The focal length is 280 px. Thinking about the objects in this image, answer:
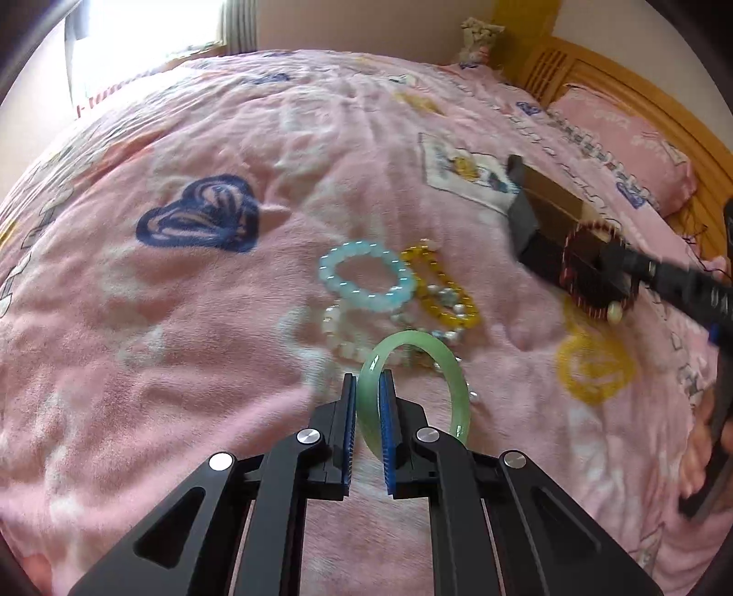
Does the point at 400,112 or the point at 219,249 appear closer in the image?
the point at 219,249

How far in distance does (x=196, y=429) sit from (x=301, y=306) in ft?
0.334

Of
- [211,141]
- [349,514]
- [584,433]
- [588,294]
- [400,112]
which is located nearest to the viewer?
[349,514]

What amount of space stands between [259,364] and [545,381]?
0.202 metres

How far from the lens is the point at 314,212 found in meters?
0.227

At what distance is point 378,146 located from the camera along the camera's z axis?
29.0cm

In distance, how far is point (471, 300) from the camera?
0.684ft

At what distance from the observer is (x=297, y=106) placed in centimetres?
36.1

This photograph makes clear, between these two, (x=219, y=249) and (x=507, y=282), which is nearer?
(x=219, y=249)

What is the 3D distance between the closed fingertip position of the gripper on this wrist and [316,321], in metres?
0.064

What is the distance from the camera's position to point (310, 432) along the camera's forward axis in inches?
3.25

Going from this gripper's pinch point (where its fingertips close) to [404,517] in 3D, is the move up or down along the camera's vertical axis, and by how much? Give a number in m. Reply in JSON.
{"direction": "down", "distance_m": 0.071}

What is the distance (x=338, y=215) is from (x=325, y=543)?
0.766 ft

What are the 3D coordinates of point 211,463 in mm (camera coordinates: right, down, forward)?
(-44, 43, 64)

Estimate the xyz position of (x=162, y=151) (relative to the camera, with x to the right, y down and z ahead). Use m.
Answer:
(-0.262, -0.214, 0.249)

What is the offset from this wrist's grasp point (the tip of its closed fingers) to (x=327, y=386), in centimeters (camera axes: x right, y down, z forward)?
(-2.1, 0.5, 2.4)

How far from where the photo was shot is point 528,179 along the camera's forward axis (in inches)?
12.99

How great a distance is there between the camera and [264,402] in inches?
5.58

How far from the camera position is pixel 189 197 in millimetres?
212

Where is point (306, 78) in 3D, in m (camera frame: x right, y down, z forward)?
(-0.138, -0.565, 0.485)

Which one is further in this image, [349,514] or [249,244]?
[249,244]

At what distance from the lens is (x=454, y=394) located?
0.135m

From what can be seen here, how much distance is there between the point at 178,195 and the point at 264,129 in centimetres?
16.7

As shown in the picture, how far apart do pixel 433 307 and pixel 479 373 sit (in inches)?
2.31

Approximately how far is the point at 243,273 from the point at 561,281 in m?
0.276

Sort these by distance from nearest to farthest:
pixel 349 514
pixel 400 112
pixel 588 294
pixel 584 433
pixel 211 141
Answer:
pixel 349 514
pixel 584 433
pixel 588 294
pixel 211 141
pixel 400 112

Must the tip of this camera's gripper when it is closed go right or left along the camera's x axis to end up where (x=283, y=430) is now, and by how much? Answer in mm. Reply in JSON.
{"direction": "left", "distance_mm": 42}
